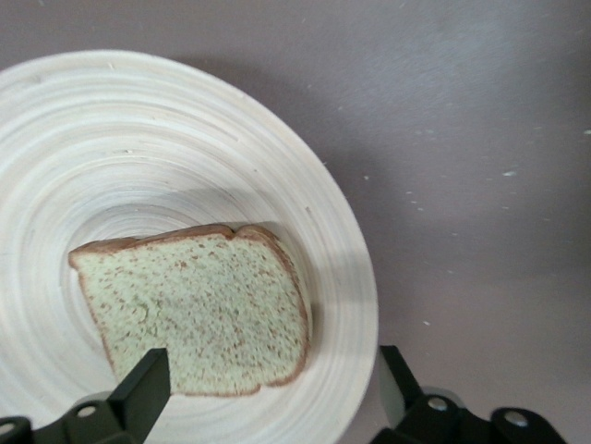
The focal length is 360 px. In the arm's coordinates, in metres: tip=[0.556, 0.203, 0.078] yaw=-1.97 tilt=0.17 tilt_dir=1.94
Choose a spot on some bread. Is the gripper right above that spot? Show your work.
Bread: at (210, 293)
Going straight down, the gripper lands at: (289, 303)
Offset right in the image ≈ -0.049 m
Offset up in the image ≈ 0.003 m
Image right, in the arm's axes = (cos(yaw), sin(yaw)) = (cos(-1.97), sin(-1.97)) = (-0.389, -0.921)
Image up, in the arm's axes = (-sin(yaw), cos(yaw)) = (0.921, -0.389)
Move = offset right × image right + offset up × image up = -0.049 × (-0.389, -0.921) + 0.003 × (0.921, -0.389) = (0.022, 0.044) m
New position = tip + move = (0.556, 0.203) + (0.022, 0.044) = (0.578, 0.247) m
Length of the move = √(0.022² + 0.044²) = 0.049 m
Lined up (within 0.02 m)? 0.049 ≥ 0.02, so no
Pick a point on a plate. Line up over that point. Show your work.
Plate: at (124, 143)
Going straight down, the gripper lands at: (289, 303)
Offset right in the image ≈ -0.096 m
Offset up in the image ≈ 0.094 m
Image right, in the arm's axes = (cos(yaw), sin(yaw)) = (cos(-1.97), sin(-1.97)) = (-0.389, -0.921)
Image up, in the arm's axes = (-sin(yaw), cos(yaw)) = (0.921, -0.389)
Move = offset right × image right + offset up × image up = -0.096 × (-0.389, -0.921) + 0.094 × (0.921, -0.389) = (0.124, 0.052) m
New position = tip + move = (0.556, 0.203) + (0.124, 0.052) = (0.680, 0.255) m
Length of the move = √(0.124² + 0.052²) = 0.134 m
Already lined up (within 0.02 m)? 0.134 ≥ 0.02, so no
